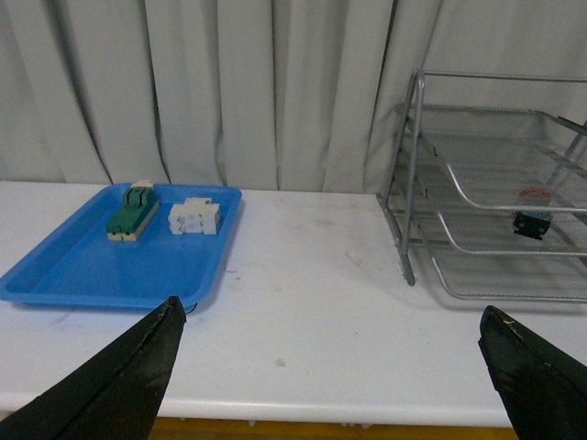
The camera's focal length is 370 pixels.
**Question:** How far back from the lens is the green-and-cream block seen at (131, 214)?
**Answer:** 59.8 cm

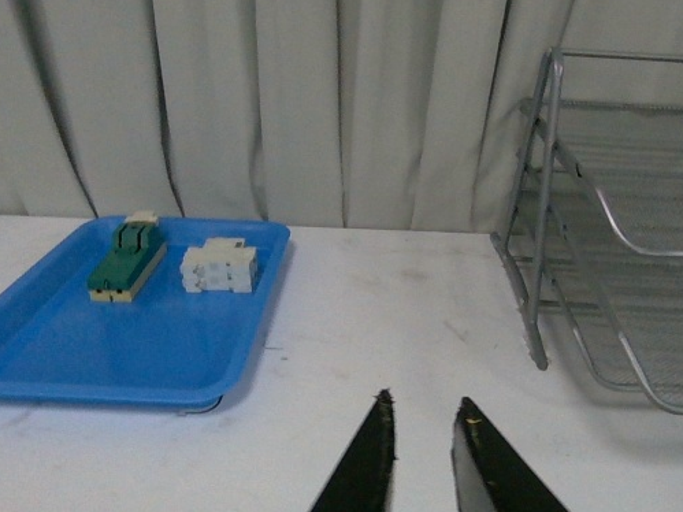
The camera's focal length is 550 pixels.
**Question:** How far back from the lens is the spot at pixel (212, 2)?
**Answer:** 60.8 cm

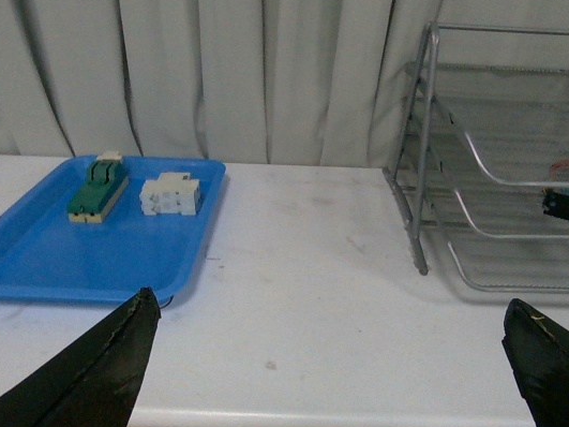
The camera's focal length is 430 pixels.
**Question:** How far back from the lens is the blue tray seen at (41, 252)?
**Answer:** 53.1 cm

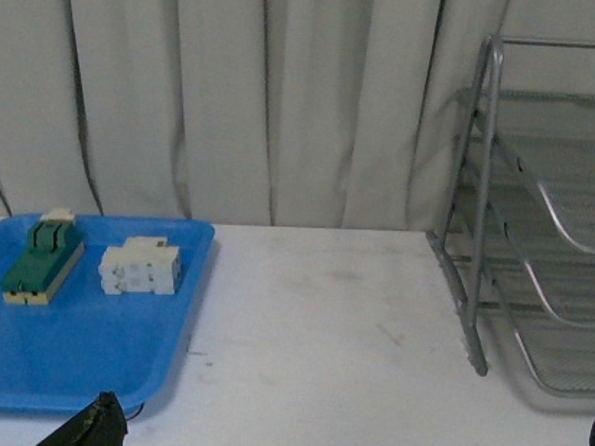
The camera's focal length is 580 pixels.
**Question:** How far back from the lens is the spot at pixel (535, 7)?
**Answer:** 62.0 cm

